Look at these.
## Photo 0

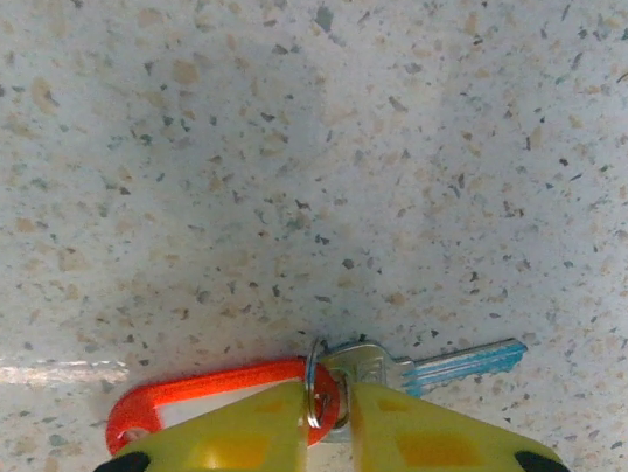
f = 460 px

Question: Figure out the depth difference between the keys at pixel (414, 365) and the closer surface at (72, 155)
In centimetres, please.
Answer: 2.2 cm

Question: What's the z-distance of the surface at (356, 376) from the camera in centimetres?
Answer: 10.0 cm

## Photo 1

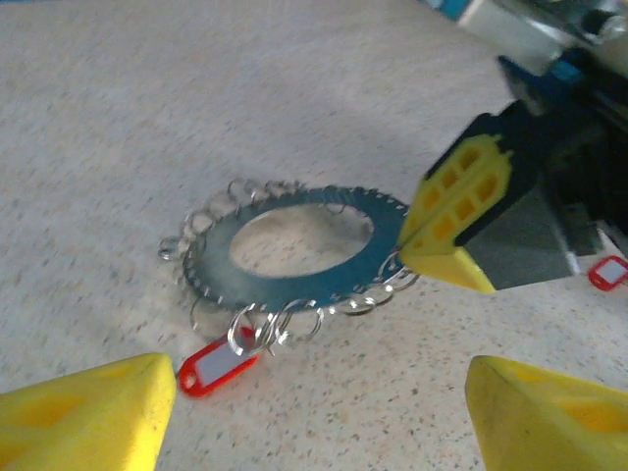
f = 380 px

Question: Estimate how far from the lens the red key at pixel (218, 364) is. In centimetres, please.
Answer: 20.5 cm

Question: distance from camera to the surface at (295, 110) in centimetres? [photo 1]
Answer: 37.5 cm

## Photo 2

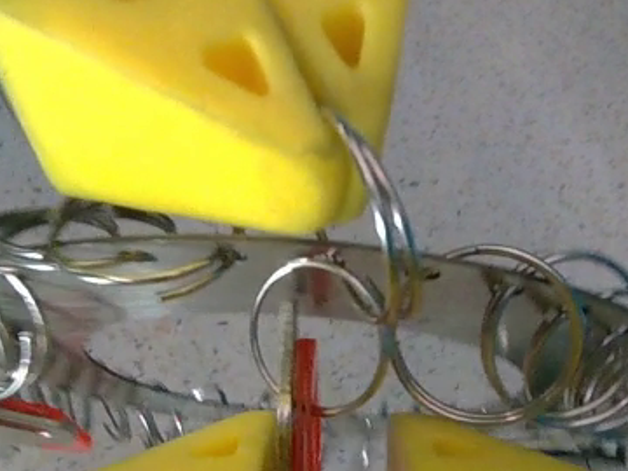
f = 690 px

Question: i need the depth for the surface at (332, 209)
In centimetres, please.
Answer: 6.7 cm

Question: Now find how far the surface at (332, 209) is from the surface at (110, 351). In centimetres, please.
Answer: 22.5 cm

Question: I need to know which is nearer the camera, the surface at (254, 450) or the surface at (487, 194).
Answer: the surface at (254, 450)

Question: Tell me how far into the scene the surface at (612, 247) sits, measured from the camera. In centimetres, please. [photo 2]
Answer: 35.1 cm

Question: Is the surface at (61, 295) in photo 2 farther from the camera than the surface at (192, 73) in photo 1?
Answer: no

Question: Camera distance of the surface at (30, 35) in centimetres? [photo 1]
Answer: 35.4 cm

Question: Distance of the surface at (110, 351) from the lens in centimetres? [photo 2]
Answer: 27.1 cm

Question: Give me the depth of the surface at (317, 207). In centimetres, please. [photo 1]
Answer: 29.8 cm

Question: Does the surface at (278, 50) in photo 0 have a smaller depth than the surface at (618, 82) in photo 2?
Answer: yes

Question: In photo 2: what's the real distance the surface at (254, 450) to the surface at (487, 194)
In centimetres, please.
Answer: 29.5 cm

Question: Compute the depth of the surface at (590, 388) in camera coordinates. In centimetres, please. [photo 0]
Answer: 11.5 cm

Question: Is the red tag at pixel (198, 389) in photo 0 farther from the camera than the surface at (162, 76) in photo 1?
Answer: no

